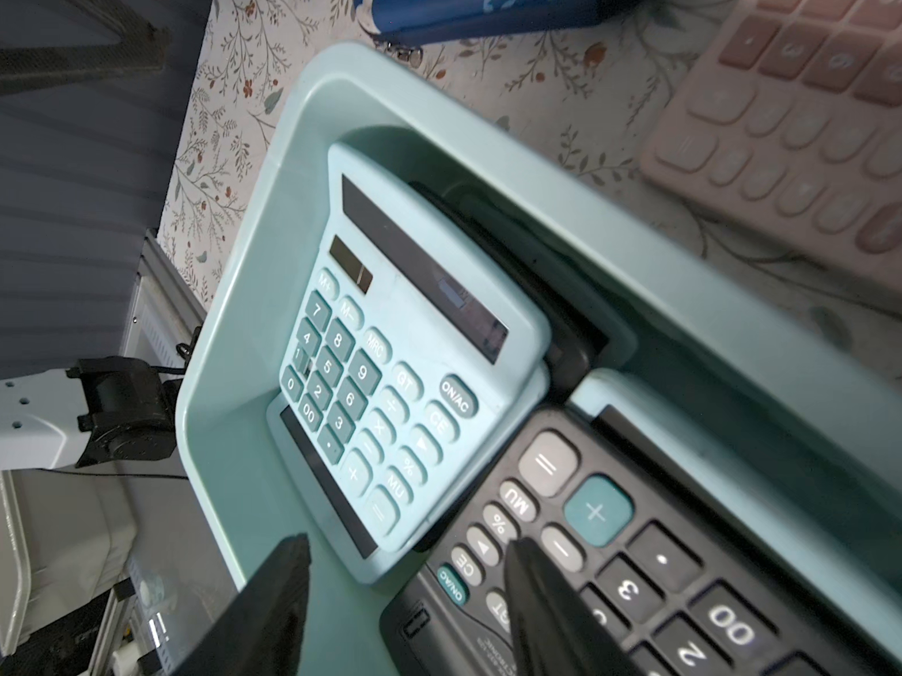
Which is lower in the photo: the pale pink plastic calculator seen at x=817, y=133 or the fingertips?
The fingertips are lower in the photo.
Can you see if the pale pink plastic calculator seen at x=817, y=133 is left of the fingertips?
No.
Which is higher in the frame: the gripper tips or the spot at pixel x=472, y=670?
The gripper tips are higher in the frame.
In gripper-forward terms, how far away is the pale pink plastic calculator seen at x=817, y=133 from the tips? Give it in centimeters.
I'd say 11.5 cm.
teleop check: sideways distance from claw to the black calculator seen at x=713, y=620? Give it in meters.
0.087 m right.
